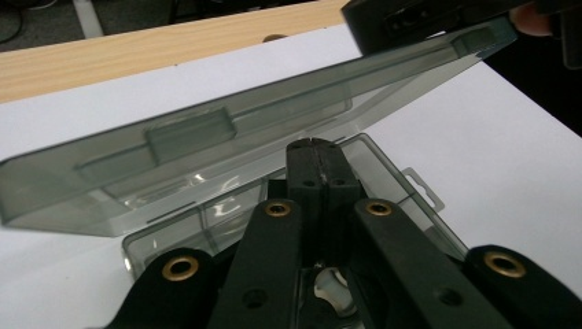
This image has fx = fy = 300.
- point-to-point distance point [428, 161]–point [512, 93] (centimetres): 21
- point [430, 196] distance from viewpoint (centimetres): 24
- spatial distance point [408, 18] to point [129, 28] (centimetres): 151
- point [430, 196] / point [531, 152] distance (centimetres): 20
- depth of point [428, 161] (centimetres): 30
- point [129, 28] depth beyond point [531, 152] (centimetres): 96
- distance camera to point [117, 111] (centimetres): 27
